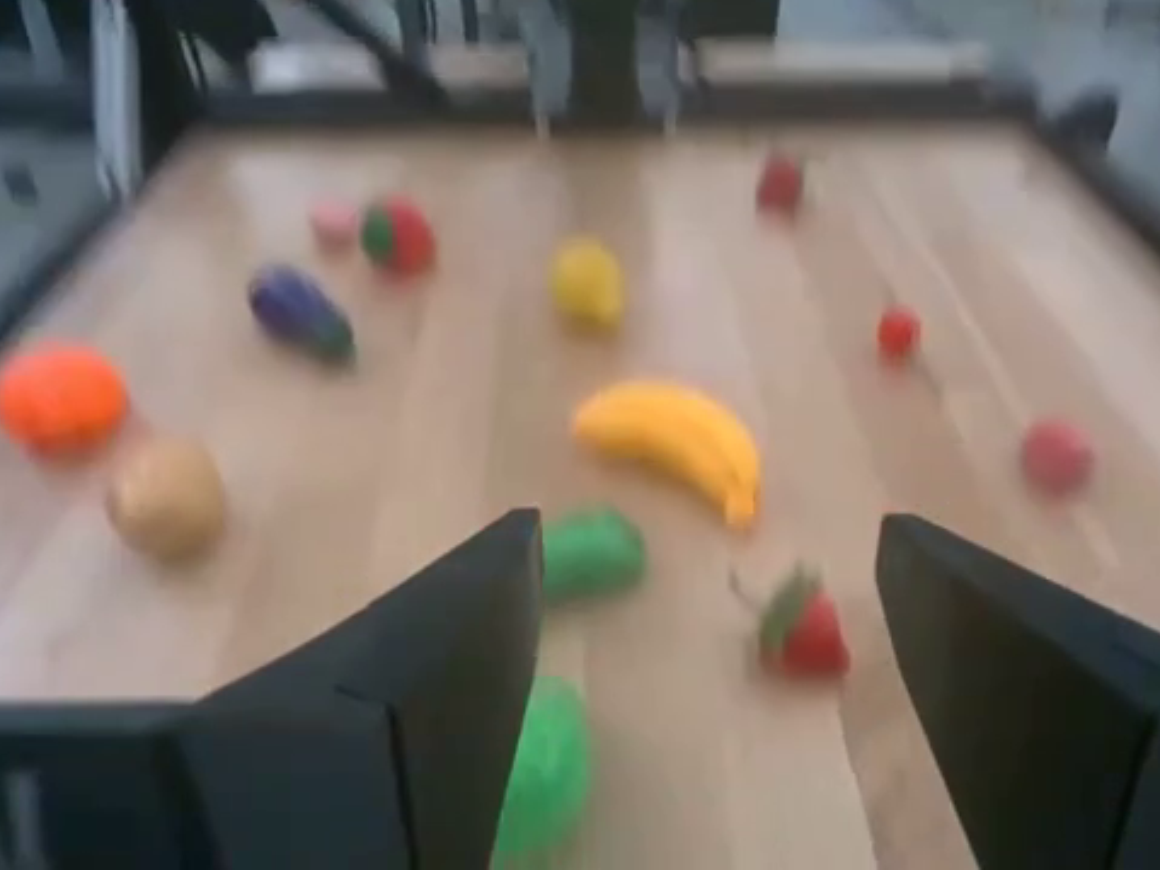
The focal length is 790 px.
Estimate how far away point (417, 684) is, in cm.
6.1
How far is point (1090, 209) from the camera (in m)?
0.578
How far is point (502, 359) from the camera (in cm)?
43.9
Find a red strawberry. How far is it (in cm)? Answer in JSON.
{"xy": [802, 648], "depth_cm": 28.6}
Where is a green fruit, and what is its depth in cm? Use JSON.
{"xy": [594, 541], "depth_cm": 31.3}
